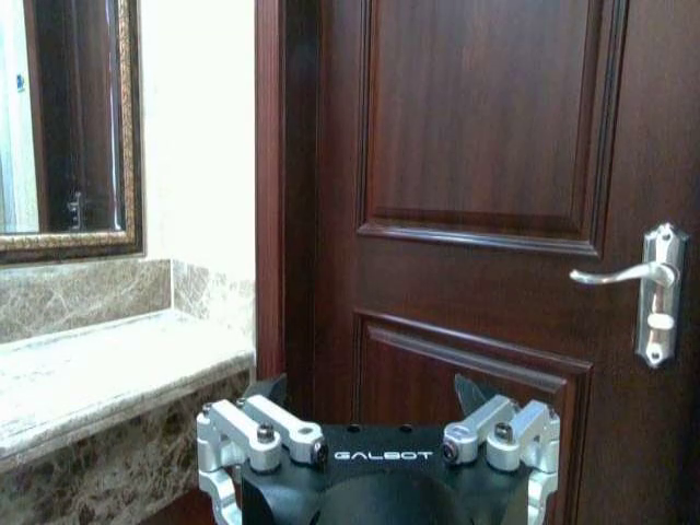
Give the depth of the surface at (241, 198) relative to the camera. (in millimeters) around 808 mm
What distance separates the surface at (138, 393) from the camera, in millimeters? around 590 mm
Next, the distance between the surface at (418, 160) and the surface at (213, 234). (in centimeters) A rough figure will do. around 52 cm
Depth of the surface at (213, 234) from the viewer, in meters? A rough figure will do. around 0.87 m
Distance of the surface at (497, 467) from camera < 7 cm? no
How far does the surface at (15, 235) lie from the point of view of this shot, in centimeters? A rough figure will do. around 71 cm
